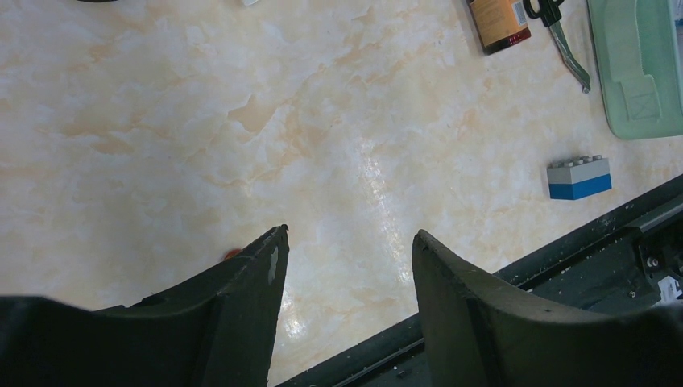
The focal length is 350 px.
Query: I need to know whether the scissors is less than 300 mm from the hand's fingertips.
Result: no
